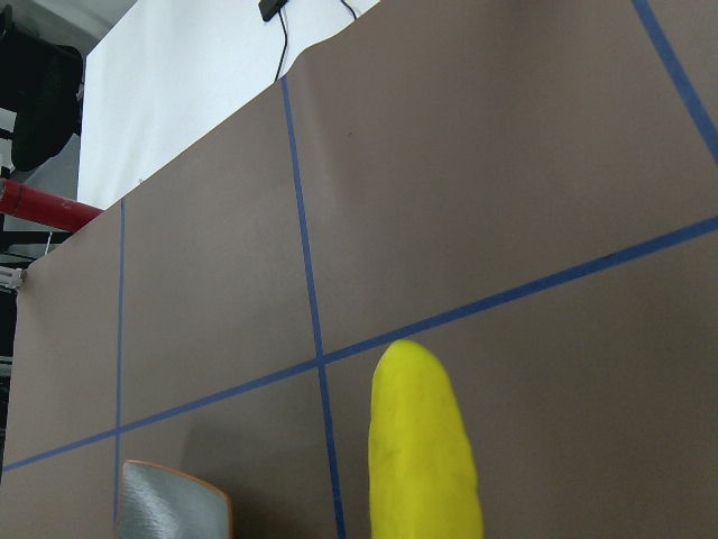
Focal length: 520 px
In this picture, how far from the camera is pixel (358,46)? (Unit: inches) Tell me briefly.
The distance between the lens and pixel (358,46) is 25.2 inches.
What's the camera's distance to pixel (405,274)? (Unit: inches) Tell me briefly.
The range from the camera to pixel (405,274) is 20.7 inches.
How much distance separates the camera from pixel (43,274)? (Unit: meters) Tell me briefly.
Pixel (43,274) appears at a camera distance of 1.061 meters.
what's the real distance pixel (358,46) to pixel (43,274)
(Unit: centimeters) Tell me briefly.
The vector from pixel (358,46) to pixel (43,274) has a length of 82.4 centimeters.
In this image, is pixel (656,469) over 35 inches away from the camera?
No
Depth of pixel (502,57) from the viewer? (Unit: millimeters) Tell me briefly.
The distance between the lens and pixel (502,57) is 512 millimeters.
